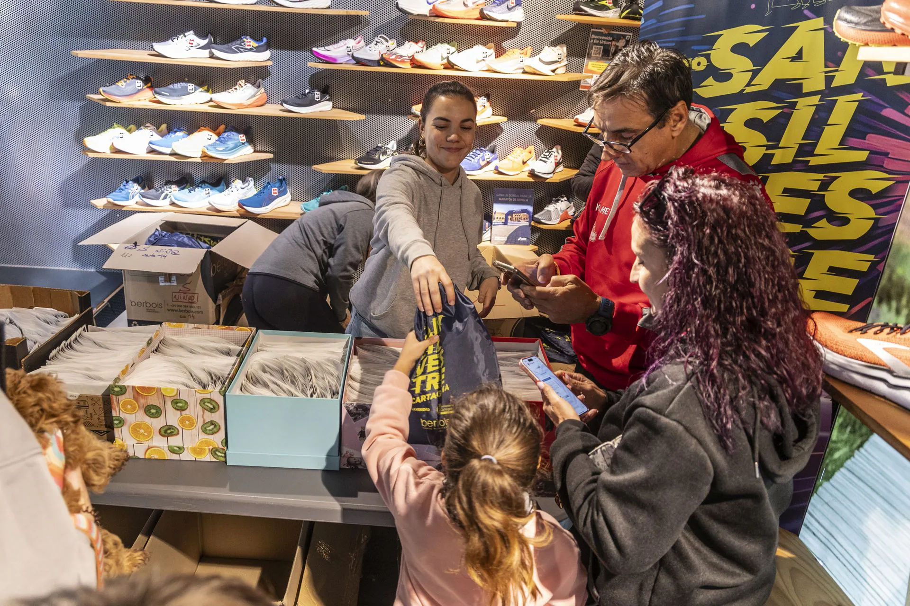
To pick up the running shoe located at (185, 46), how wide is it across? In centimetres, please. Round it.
approximately 12 cm
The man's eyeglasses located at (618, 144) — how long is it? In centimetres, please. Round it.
approximately 17 cm
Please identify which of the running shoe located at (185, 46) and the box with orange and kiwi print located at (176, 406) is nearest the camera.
the box with orange and kiwi print
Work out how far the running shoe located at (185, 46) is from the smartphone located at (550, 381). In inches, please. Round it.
approximately 119 in
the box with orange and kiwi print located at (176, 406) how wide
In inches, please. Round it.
approximately 10 in
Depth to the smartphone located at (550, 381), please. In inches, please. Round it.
approximately 62 in
